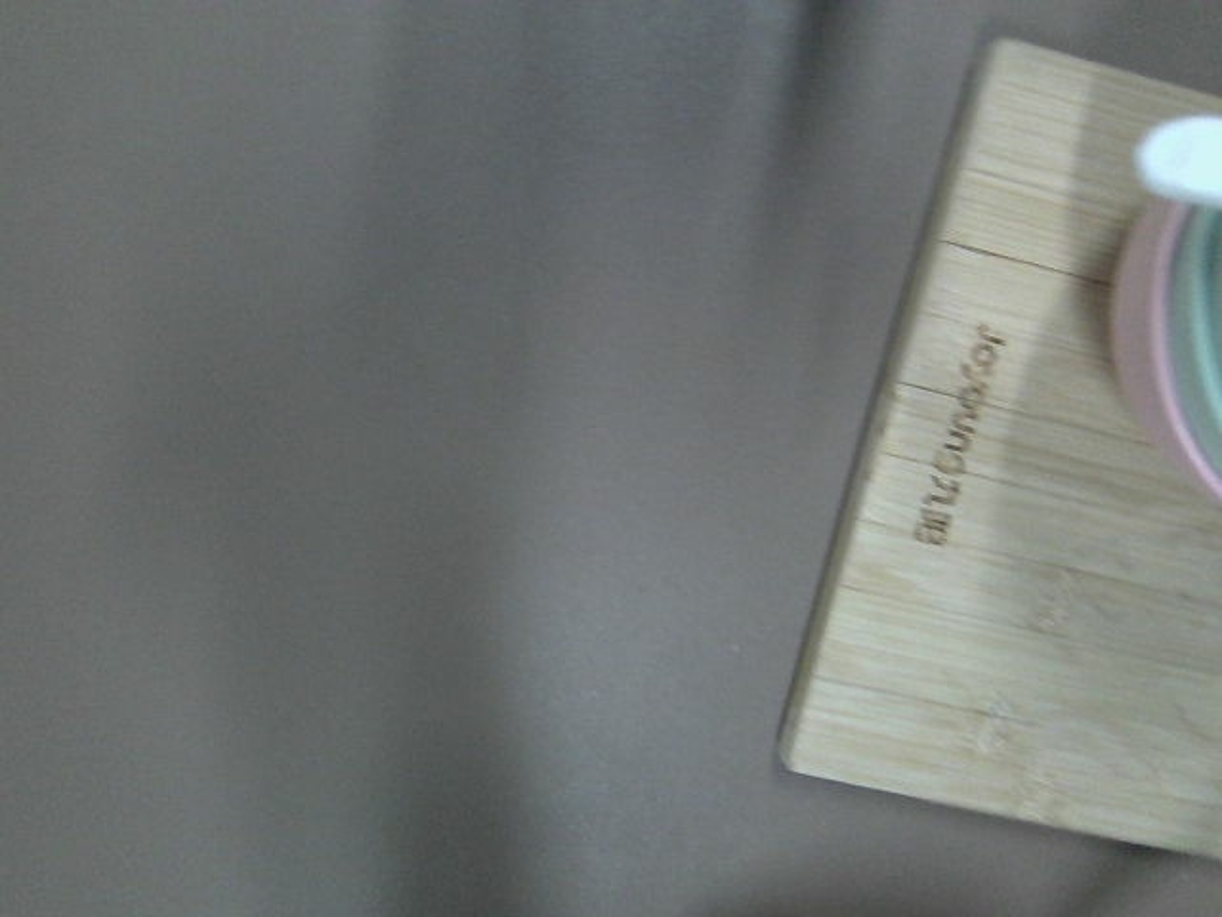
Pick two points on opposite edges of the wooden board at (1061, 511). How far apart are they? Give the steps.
Real size ≈ 23.8 cm
Opposite edges: (998, 812), (1153, 83)
Apparent size = sqrt((1153 - 998)^2 + (812 - 83)^2) = 745 px
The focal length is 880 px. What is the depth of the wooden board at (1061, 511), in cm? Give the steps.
Distance = focal length * real size / apparent size = 880 * 23.8 / 745 = 28.1 cm
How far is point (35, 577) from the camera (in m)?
0.292
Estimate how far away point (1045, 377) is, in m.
0.278
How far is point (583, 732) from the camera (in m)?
0.303
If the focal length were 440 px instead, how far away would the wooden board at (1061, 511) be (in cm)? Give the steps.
Distance = focal length * real size / apparent size = 440 * 23.8 / 745 = 14.1 cm
